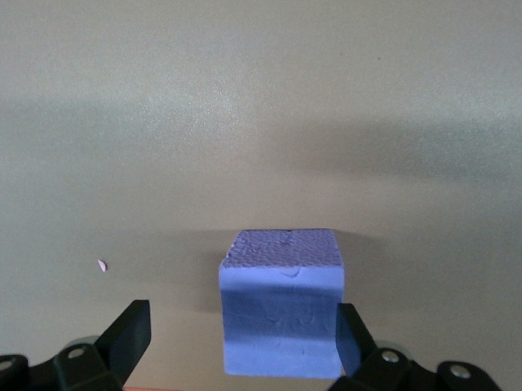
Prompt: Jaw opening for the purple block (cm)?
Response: 5.5 centimetres

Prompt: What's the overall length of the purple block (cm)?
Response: 7.9 centimetres

